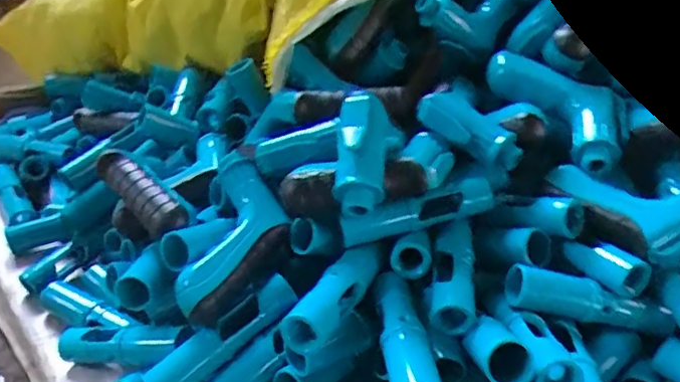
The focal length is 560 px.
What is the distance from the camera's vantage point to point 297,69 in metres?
0.534

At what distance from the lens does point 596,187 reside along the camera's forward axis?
0.418 metres

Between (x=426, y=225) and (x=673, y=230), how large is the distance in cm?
16.9

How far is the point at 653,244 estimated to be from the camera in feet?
1.257

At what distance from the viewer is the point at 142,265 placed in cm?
44.2

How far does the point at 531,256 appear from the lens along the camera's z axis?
41.5 cm

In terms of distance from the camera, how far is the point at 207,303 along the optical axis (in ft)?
1.306

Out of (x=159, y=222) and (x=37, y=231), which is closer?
(x=159, y=222)

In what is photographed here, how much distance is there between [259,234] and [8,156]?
50.0 centimetres

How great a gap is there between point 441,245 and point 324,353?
119 mm

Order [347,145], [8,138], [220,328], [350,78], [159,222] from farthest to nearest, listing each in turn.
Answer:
[8,138], [350,78], [159,222], [220,328], [347,145]

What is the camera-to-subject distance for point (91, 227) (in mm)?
539

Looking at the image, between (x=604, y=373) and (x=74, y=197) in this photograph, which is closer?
(x=604, y=373)

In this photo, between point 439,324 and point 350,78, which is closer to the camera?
point 439,324

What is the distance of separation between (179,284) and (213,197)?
4.47 inches

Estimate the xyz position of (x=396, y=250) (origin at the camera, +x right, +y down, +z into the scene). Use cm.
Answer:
(4.2, 4.4, 41.3)

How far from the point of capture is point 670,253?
0.381 m

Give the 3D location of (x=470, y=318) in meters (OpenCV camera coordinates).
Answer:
(0.087, 0.085, 0.371)

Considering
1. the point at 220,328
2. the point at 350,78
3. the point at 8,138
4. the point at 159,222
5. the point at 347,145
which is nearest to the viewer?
the point at 347,145

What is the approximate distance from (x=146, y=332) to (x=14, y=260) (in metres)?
0.225

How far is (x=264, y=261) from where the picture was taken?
0.433 m

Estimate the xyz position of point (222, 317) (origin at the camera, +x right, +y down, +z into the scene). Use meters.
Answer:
(-0.086, 0.092, 0.408)

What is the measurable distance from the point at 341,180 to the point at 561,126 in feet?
0.708
